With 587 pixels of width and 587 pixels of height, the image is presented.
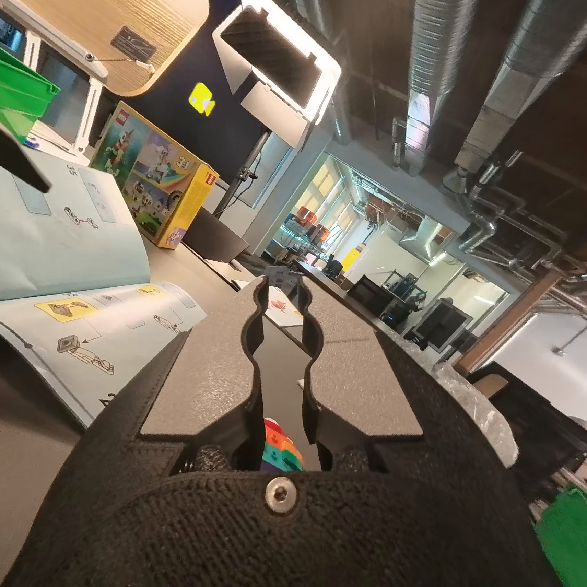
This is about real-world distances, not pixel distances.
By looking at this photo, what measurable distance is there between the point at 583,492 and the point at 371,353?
1.218 ft

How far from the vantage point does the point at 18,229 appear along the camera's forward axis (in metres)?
0.188

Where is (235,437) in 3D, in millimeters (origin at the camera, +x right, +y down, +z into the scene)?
(-15, 37, 69)

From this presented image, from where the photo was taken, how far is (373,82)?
389.2 cm

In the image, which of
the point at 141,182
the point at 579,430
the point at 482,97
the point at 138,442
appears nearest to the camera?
the point at 138,442

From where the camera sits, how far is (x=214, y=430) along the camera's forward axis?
0.064 m

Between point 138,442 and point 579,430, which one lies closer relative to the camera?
point 138,442

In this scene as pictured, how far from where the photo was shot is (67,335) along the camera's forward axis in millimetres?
160

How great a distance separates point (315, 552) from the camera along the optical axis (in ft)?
0.137

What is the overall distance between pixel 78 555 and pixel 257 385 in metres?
0.045

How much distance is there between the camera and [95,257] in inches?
9.51

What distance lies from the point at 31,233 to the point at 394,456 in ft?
0.868

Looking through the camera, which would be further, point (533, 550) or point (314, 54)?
point (314, 54)

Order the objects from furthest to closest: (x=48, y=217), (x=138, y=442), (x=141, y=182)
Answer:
(x=141, y=182)
(x=48, y=217)
(x=138, y=442)

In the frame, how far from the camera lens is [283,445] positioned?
0.204 metres

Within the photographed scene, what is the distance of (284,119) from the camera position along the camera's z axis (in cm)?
74.8

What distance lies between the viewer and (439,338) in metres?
1.886

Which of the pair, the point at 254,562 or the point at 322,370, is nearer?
the point at 254,562

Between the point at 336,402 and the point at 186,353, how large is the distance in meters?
0.048

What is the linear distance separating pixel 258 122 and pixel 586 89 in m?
2.889

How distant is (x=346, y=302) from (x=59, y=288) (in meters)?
2.075

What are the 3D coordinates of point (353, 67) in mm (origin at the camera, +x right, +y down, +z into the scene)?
(792, -2987, 3838)

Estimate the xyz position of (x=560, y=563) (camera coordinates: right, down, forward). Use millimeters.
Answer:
(227, 231, 234)
